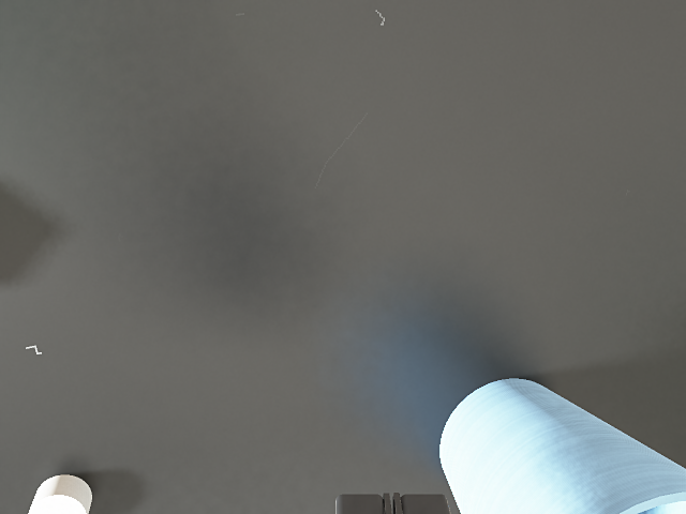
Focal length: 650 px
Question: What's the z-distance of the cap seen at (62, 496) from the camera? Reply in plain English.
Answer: It's 24.0 cm away.

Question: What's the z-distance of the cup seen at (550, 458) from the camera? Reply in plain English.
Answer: It's 21.6 cm away.

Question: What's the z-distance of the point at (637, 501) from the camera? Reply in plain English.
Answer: It's 18.2 cm away.

